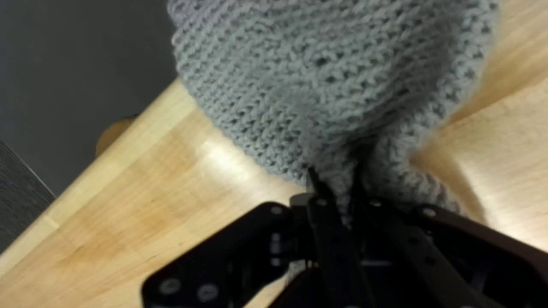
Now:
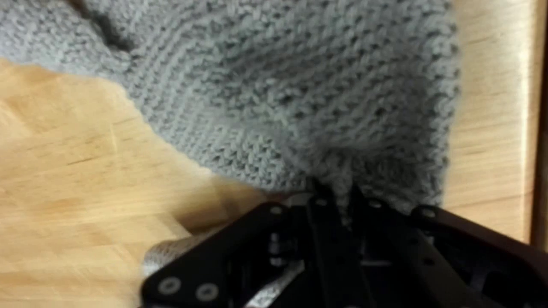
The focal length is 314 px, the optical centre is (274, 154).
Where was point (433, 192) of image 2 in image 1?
moved
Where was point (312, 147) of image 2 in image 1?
moved
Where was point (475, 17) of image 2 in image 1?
out of view
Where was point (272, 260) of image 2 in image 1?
on the gripper
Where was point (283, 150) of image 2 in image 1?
moved
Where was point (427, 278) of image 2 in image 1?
on the gripper
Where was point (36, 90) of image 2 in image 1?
hidden
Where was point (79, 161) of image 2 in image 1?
hidden
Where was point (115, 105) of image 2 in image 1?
hidden
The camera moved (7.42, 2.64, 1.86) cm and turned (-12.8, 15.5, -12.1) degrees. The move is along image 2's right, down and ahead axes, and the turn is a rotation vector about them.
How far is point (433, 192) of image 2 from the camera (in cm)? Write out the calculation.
Same point in image 1: it moved, so can't triangulate
Estimated depth ≈ 13.7 cm
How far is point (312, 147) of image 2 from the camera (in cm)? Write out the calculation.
Same point in image 1: it moved, so can't triangulate
Estimated depth ≈ 14.5 cm
